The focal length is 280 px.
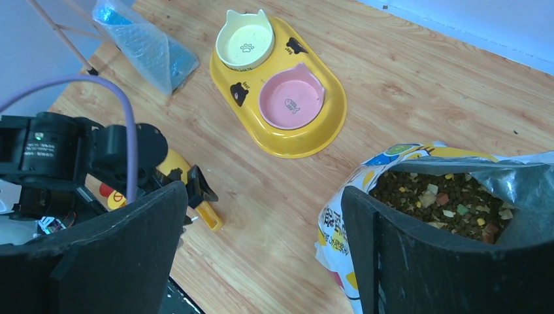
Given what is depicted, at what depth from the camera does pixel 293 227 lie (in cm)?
52.2

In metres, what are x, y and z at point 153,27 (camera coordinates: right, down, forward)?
(-0.246, -0.261, 0.569)

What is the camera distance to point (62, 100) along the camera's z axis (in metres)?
0.764

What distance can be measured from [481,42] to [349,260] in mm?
521

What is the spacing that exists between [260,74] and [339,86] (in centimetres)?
16.3

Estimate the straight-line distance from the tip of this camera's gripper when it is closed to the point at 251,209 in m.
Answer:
0.413

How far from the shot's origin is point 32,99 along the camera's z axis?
0.748 m

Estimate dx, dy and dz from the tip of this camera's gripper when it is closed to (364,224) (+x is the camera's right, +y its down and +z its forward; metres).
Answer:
(0.042, 0.009, -0.038)

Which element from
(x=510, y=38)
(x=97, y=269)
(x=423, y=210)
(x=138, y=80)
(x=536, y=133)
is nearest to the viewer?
(x=97, y=269)

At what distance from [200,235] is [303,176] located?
0.238 metres

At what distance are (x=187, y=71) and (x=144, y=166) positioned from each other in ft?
1.326

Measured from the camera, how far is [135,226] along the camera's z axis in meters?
0.095

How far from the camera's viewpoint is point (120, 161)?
1.035ft

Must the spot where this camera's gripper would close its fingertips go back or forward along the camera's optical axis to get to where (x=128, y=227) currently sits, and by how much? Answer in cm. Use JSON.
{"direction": "back", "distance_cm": 5.8}

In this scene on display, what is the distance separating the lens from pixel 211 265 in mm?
540

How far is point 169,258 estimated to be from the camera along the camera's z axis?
0.411ft

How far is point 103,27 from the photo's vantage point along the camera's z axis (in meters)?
0.512

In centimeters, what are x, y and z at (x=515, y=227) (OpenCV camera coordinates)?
(23.9, 7.1, 27.5)

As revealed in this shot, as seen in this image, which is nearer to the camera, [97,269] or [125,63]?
[97,269]

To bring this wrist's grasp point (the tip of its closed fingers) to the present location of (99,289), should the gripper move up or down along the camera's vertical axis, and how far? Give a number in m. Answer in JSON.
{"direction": "down", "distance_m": 0.019}

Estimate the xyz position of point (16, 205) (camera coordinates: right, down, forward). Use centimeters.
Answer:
(-47.3, 9.2, 51.0)

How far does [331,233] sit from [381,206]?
218mm

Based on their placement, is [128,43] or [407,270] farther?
[128,43]

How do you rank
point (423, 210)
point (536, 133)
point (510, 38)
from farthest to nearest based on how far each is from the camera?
point (510, 38) > point (536, 133) > point (423, 210)

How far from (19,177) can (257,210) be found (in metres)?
0.357

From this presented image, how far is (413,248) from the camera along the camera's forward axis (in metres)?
0.073
